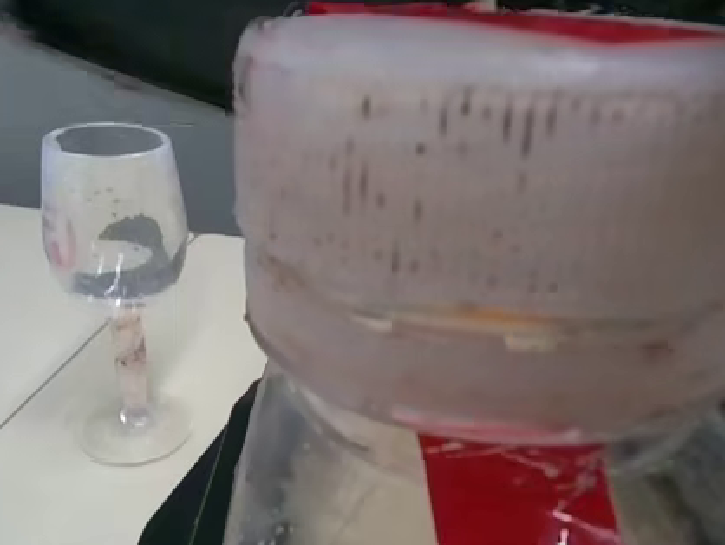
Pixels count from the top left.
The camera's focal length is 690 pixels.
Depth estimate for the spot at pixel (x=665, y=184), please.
Depth: 5.8 cm.
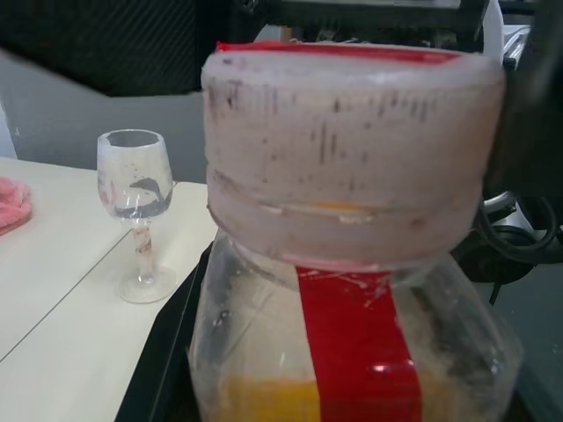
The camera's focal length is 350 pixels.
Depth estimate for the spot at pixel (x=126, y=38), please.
Depth: 6.4 cm.
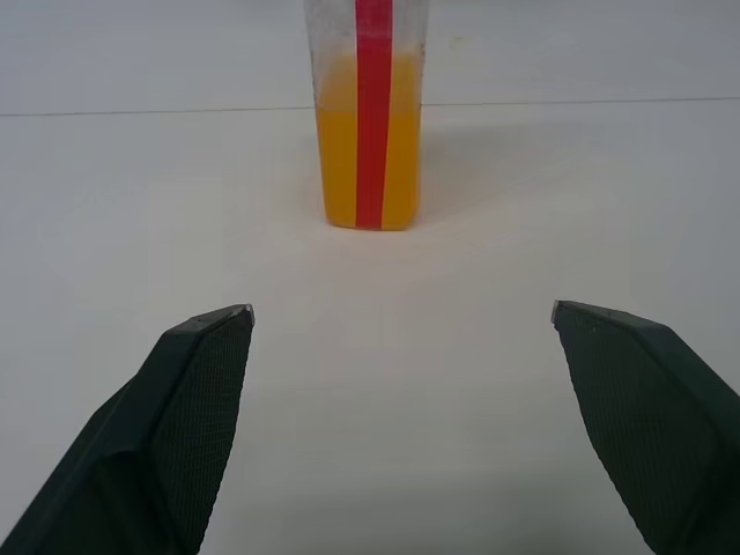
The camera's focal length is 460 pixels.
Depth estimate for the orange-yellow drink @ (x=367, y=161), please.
Depth: 18.1 cm.
